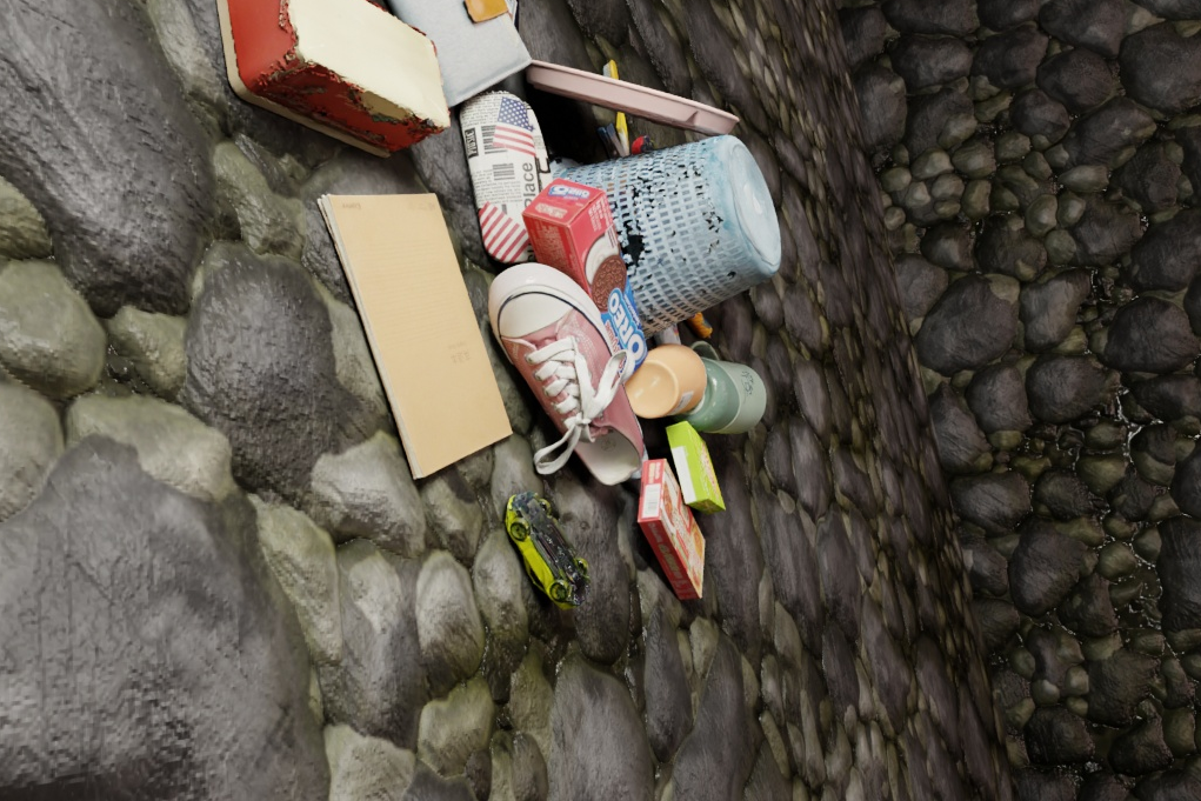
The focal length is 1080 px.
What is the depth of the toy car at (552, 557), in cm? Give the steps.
Endpoints: (514, 494), (578, 605)
Actual size ≈ 10.5 cm
Size in pixels = √((578 - 514)² + (605 - 494)²) = 128 px
Distance from the camera = focal length · actual size / size in pixels = 1080 · 10.5 / 128 = 88.6 cm
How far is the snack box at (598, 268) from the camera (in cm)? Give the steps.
Endpoints: (565, 178), (623, 383)
Actual size ≈ 19.4 cm
Size in pixels = √((623 - 565)² + (383 - 178)²) = 213 px
Distance from the camera = focal length · actual size / size in pixels = 1080 · 19.4 / 213 = 98.4 cm
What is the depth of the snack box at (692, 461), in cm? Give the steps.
Endpoints: (680, 421), (708, 513)
Actual size ≈ 10.6 cm
Size in pixels = √((708 - 680)² + (513 - 421)²) = 96 px
Distance from the camera = focal length · actual size / size in pixels = 1080 · 10.6 / 96 = 119.2 cm
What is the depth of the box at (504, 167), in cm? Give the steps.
Endpoints: (493, 91), (527, 260)
Actual size ≈ 15.7 cm
Size in pixels = √((527 - 493)² + (260 - 91)²) = 172 px
Distance from the camera = focal length · actual size / size in pixels = 1080 · 15.7 / 172 = 98.6 cm
